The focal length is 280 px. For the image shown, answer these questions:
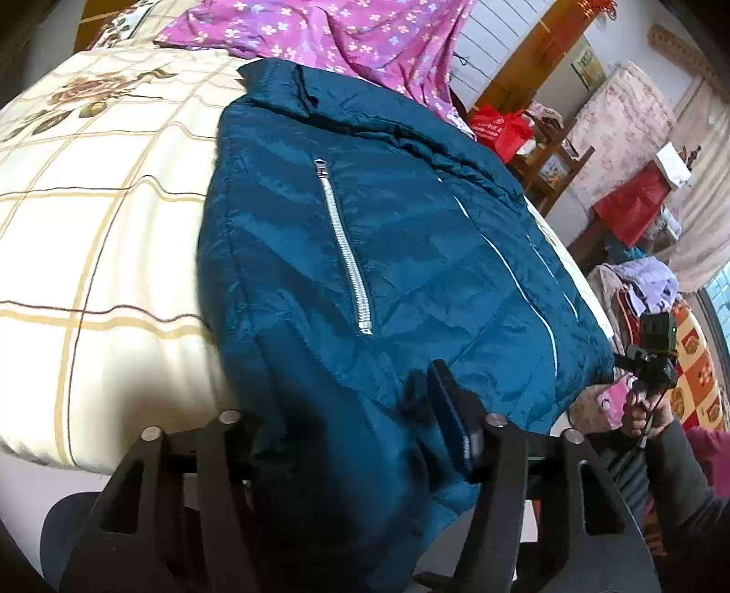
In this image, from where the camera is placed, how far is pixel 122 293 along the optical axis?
10.0cm

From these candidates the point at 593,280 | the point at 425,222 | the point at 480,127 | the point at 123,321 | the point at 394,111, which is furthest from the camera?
the point at 480,127

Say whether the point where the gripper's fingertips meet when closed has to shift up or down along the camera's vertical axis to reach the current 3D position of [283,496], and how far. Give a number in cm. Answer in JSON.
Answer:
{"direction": "down", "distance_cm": 2.3}

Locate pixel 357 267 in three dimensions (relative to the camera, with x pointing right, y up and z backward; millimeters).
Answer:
(-2, 18, -163)

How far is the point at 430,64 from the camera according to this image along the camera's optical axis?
0.847m

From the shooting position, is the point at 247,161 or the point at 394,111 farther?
the point at 394,111

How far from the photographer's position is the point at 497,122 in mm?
1165

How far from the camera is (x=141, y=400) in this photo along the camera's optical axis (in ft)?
0.271

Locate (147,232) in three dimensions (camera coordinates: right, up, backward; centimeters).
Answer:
(-12.2, 3.7, -12.3)

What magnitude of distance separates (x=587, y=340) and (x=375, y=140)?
376 millimetres

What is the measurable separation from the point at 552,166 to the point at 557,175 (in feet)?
0.322

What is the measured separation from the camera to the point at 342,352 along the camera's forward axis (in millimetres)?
122

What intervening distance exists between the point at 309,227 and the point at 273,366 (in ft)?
0.332

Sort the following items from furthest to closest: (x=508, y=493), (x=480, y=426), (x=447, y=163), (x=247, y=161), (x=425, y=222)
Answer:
1. (x=447, y=163)
2. (x=425, y=222)
3. (x=247, y=161)
4. (x=480, y=426)
5. (x=508, y=493)

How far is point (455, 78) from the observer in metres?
1.084

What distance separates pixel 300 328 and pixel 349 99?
0.991ft

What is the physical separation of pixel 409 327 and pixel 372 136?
10.12 inches

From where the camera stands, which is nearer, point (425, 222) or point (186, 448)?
point (186, 448)

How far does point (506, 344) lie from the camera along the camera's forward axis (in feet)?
0.550

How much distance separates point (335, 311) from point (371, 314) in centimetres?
2.2

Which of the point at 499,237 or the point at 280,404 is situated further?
the point at 499,237

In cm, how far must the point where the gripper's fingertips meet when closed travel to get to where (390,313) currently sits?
3.8

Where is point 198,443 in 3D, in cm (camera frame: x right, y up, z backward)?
(-4.6, -4.1, -6.2)

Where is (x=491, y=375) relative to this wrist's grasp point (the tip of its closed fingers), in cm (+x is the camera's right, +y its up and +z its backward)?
(7.5, -0.9, -1.5)

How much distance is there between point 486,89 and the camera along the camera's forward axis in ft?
3.724

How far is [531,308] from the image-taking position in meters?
0.224

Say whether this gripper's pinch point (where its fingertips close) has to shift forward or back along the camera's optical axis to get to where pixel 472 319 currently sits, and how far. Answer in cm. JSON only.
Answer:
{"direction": "forward", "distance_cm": 4.2}
